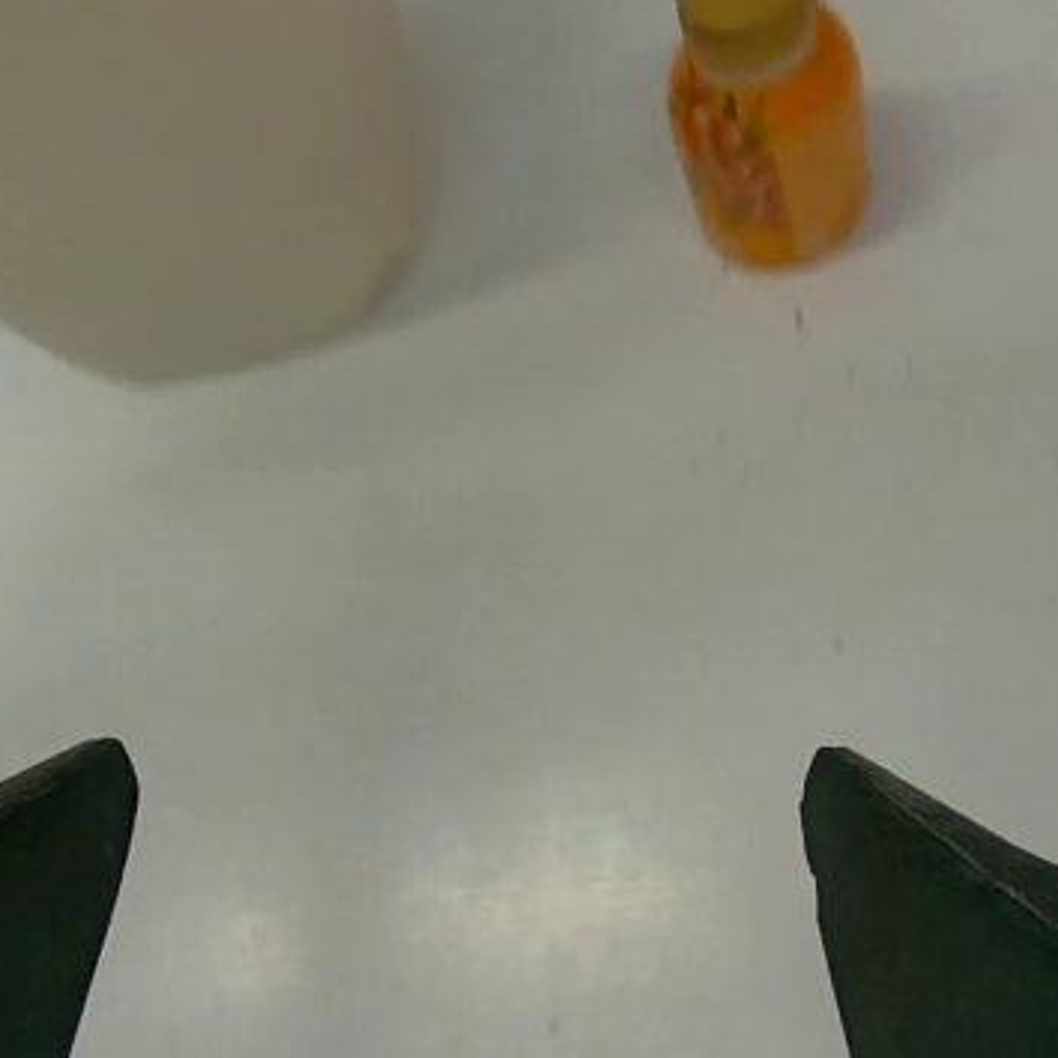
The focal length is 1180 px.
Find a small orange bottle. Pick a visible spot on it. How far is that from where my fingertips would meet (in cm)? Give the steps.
Where the fingertips would meet: at (461, 776), depth ≈ 14.9 cm
Small orange bottle: at (763, 103), depth ≈ 35.4 cm
Forward = object depth − fingertip depth = 35.4 − 14.9 = 20.5 cm
Right of the fingertips ≈ 8.3 cm
Down from the fingertips ≈ -17.7 cm
Distance = √(forward² + right² + down²) = √(20.5² + 8.3² + (-17.7)²) = 28.3 cm
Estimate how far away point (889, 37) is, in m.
0.444
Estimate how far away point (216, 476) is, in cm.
49.4
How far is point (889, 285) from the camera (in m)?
0.420
